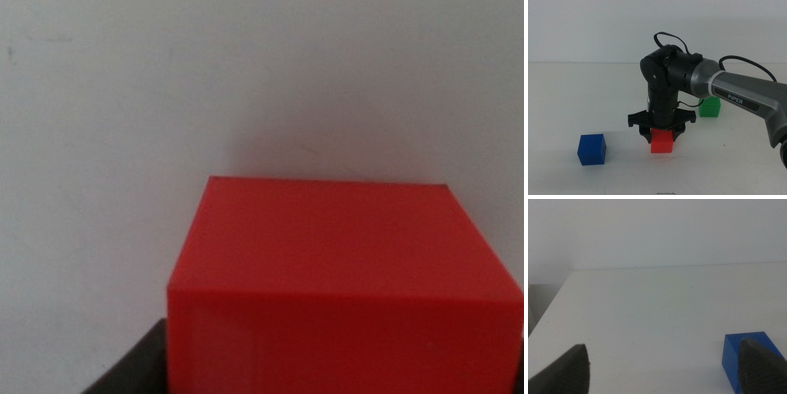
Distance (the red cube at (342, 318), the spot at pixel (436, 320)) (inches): 0.5
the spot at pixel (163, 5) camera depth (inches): 5.3
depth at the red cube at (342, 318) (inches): 3.5
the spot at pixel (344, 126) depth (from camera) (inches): 5.4
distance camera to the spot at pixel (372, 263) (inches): 4.0
